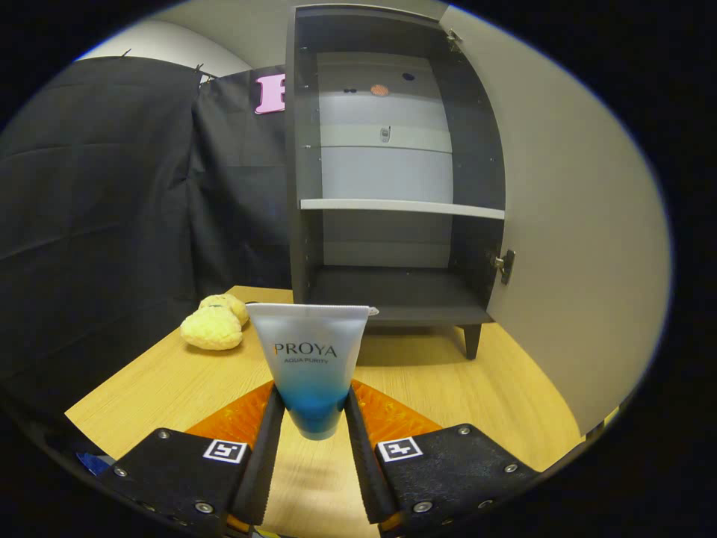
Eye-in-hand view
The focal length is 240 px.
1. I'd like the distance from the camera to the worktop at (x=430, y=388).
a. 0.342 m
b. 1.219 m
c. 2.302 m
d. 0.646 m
a.
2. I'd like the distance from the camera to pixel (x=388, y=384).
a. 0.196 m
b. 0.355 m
b.
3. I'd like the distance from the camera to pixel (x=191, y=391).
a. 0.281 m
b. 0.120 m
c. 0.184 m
a.
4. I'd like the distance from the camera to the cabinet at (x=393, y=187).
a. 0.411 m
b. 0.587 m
b.
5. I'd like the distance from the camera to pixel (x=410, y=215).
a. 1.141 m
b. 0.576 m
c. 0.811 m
b.
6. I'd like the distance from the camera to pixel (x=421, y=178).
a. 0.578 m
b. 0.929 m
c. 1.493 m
a.
